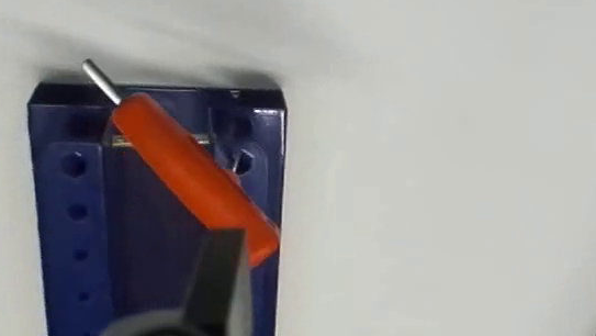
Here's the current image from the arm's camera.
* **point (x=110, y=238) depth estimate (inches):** 18.2
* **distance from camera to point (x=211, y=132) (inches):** 19.3
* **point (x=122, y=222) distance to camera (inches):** 18.1
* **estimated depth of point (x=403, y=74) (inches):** 20.3
